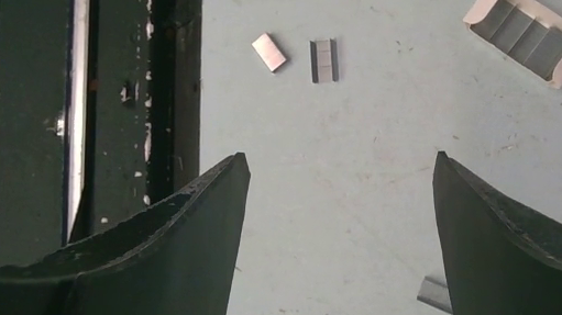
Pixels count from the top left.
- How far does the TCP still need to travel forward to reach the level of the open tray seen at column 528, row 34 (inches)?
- 4.8 inches
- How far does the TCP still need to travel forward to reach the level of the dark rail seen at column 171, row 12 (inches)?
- 7.0 inches
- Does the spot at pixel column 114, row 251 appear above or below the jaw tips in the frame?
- Below
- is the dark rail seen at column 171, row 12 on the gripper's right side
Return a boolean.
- False
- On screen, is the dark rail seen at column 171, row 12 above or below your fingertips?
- Above
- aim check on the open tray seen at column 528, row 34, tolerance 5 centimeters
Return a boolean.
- False
